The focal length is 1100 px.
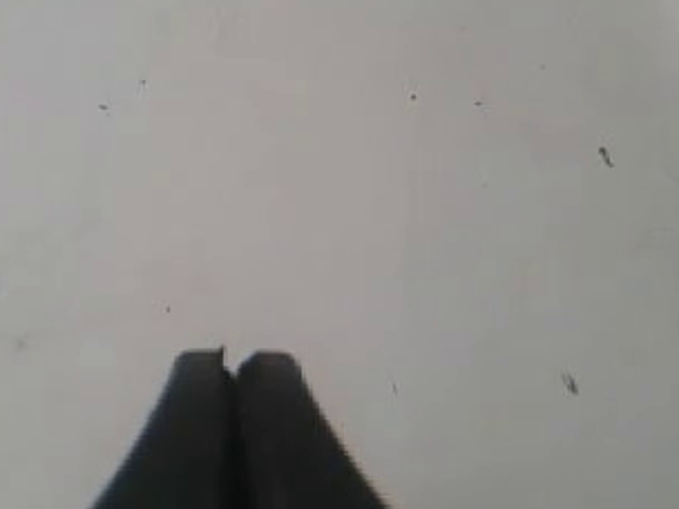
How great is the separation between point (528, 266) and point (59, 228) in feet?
0.394

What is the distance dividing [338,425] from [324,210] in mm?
62

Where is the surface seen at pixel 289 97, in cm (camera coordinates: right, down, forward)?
(-1.4, -4.6, 31.7)

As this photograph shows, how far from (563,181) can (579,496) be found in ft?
0.297

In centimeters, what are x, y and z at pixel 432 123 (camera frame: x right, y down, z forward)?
(2.6, -3.7, 31.5)

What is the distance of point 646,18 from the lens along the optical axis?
349 millimetres

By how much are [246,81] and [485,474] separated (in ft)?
0.434

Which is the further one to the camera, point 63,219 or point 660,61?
point 660,61

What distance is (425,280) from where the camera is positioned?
28.2 cm

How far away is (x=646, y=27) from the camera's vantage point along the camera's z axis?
34.7cm

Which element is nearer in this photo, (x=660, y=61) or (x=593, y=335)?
(x=593, y=335)

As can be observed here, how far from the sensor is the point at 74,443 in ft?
0.804

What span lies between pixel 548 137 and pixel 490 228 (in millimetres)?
39

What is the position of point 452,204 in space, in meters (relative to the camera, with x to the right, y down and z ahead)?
(0.030, -0.014, 0.297)

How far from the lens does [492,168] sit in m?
0.306

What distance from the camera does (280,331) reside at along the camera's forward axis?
0.877 feet

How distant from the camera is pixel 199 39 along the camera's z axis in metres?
0.329

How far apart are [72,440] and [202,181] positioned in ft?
0.265

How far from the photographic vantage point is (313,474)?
0.092 m

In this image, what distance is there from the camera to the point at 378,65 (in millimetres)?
328
